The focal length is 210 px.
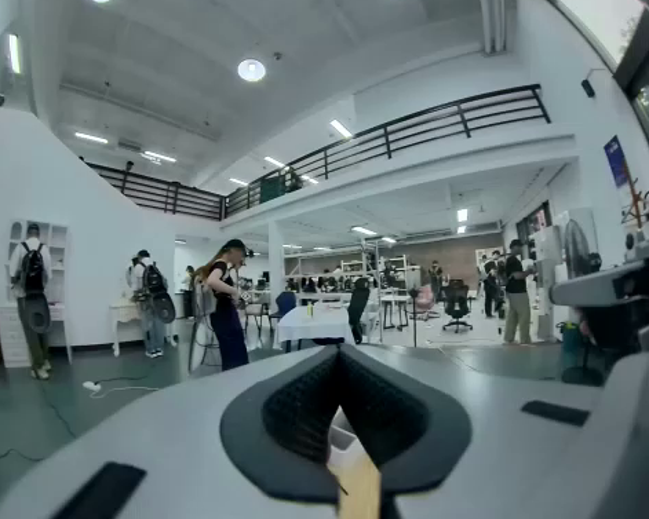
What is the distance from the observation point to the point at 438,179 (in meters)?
2.506

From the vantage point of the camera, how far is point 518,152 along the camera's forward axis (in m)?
1.861

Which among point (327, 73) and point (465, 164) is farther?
point (327, 73)

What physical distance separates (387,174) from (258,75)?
3.025 metres

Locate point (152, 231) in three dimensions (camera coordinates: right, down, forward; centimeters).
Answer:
(-305.6, -44.8, 308.6)

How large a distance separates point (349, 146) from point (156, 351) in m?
4.632

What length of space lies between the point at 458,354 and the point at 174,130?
7995 millimetres

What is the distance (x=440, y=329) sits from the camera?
399.9 cm

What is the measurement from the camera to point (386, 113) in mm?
3207

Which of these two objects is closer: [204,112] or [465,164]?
[465,164]

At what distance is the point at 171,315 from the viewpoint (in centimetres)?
261.4

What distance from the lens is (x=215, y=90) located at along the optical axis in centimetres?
361.3

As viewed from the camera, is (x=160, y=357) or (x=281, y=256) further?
(x=281, y=256)

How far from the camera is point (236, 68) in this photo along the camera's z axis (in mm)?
3151

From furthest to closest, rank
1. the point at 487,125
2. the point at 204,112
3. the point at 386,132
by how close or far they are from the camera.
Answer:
the point at 204,112 → the point at 386,132 → the point at 487,125

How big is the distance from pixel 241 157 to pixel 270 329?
4988 millimetres

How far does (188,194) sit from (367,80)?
4.898m

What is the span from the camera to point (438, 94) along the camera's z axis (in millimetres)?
2637

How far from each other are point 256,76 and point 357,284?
4.055 meters

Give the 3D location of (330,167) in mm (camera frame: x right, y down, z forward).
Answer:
(95, -1797, 3796)

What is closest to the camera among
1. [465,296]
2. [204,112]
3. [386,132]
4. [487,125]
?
[487,125]

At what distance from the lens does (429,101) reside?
2.748m

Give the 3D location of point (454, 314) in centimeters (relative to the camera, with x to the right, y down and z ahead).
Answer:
(269.9, 119.2, 384.0)
